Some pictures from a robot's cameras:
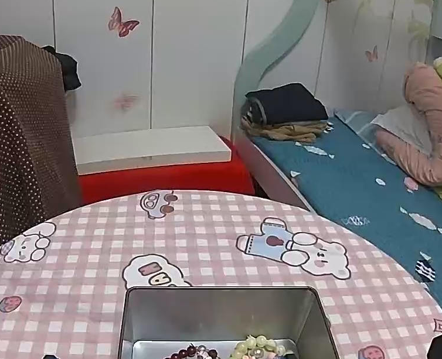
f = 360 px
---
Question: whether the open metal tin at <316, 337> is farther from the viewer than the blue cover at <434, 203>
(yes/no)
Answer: No.

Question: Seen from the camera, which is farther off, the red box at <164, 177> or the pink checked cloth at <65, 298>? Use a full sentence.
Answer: Between the red box at <164, 177> and the pink checked cloth at <65, 298>, the greater distance from the camera belongs to the red box.

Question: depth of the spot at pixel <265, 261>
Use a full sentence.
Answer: The image puts the spot at pixel <265, 261> at a depth of 0.39 m.

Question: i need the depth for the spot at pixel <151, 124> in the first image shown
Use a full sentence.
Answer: Seen from the camera, the spot at pixel <151, 124> in the first image shown lies at a depth of 1.63 m.

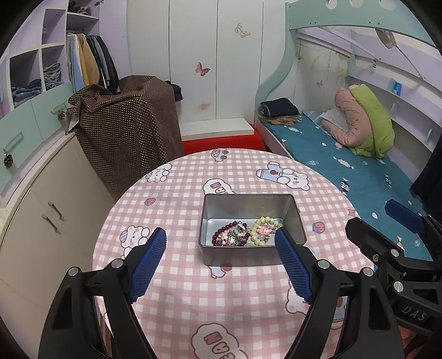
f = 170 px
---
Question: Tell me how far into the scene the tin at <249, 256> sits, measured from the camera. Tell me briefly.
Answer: The tin at <249, 256> sits 0.22 m from the camera.

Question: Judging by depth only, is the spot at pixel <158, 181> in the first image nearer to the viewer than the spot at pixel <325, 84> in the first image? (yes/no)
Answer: Yes.

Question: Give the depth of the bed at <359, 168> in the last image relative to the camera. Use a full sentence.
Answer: The bed at <359, 168> in the last image sits 0.92 m from the camera.

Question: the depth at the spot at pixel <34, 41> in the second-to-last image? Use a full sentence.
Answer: The spot at pixel <34, 41> in the second-to-last image has a depth from the camera of 1.28 m.

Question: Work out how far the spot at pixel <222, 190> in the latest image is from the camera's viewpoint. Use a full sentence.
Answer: The spot at pixel <222, 190> in the latest image is at a depth of 0.38 m.

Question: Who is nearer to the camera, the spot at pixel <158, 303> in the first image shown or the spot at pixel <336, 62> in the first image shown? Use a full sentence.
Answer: The nearer to the camera, of the spot at pixel <158, 303> in the first image shown and the spot at pixel <336, 62> in the first image shown, is the spot at pixel <158, 303> in the first image shown.

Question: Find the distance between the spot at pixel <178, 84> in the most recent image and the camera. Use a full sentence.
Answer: In camera coordinates, the spot at pixel <178, 84> in the most recent image has a depth of 1.27 m.

